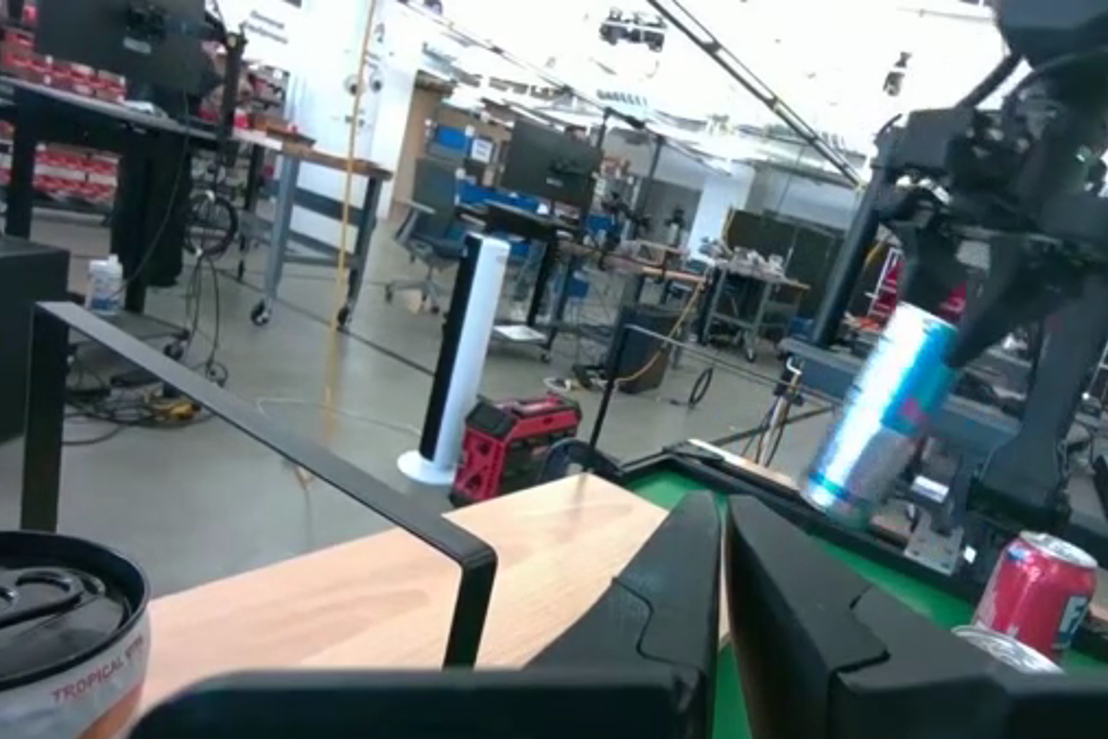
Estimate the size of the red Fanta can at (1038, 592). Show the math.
Real size ≈ 7.9 cm
Endpoints: (1018, 638), (1062, 541)
Apparent size = √((1062 - 1018)² + (638 - 541)²) = 107 px
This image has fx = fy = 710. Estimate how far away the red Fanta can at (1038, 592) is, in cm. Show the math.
Distance from the camera = focal length · real size / apparent size = 710 · 7.9 / 107 = 52.4 cm
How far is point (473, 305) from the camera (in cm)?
245.4
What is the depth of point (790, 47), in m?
4.510
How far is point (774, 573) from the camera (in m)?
0.077
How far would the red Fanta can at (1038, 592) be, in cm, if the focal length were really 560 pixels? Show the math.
Distance from the camera = focal length · real size / apparent size = 560 · 7.9 / 107 = 41.3 cm
